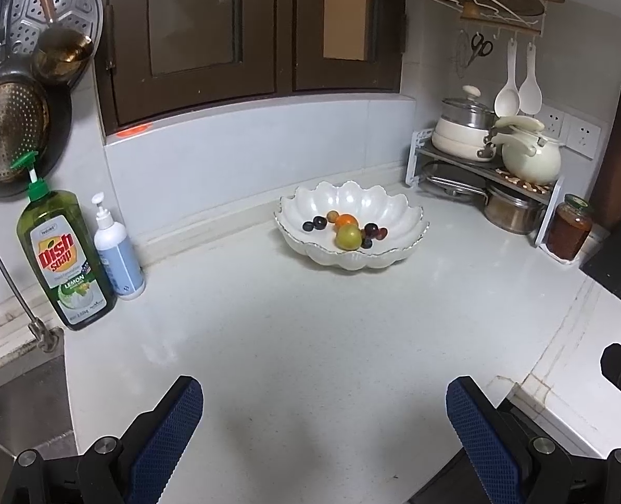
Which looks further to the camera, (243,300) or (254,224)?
(254,224)

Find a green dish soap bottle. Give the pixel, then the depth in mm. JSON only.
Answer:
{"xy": [63, 260], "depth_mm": 371}

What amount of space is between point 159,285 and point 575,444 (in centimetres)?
71.2

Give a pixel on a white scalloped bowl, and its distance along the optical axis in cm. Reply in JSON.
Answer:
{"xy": [396, 208], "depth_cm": 65.8}

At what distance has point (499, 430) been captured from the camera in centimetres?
6.9

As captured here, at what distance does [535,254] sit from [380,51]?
25.65 inches

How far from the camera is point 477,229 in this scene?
27.25 inches

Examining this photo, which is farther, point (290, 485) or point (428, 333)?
point (428, 333)

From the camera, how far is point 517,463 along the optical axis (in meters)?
0.055

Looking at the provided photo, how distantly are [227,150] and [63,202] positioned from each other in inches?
12.61

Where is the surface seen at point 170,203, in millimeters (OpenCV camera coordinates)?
(-265, -98, 564)

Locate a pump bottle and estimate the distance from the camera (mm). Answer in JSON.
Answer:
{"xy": [117, 255], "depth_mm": 442}

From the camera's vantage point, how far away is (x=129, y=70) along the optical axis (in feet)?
1.465

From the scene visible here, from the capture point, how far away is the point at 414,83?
79.0 centimetres

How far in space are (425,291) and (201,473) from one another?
0.428 meters

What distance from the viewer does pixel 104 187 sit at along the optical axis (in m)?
0.467

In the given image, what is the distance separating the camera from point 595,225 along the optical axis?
0.592 meters

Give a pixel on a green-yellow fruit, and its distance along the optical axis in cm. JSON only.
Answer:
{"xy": [347, 237], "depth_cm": 56.4}

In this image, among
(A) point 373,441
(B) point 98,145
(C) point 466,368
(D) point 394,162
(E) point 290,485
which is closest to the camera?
(E) point 290,485

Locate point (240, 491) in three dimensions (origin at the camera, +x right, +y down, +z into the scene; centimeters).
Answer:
(-7.5, 23.9, 25.1)

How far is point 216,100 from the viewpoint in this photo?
58.2 cm
